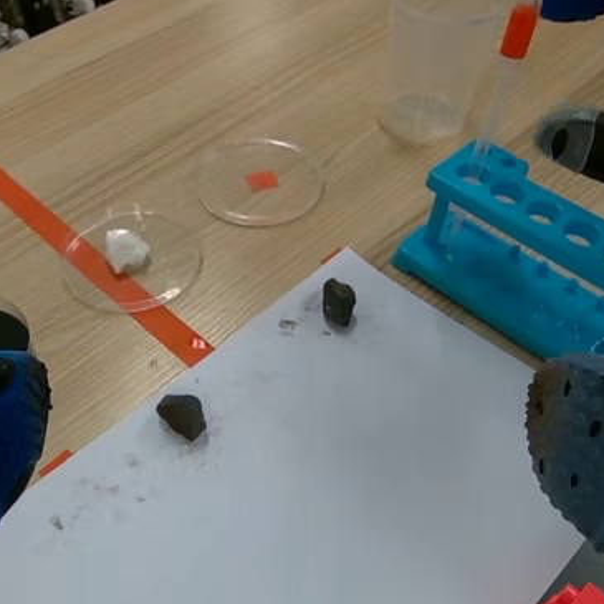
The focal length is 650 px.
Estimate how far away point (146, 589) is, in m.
0.30
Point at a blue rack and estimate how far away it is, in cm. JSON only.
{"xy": [550, 303], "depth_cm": 37.6}
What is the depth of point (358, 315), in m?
0.39
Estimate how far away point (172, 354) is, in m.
0.38
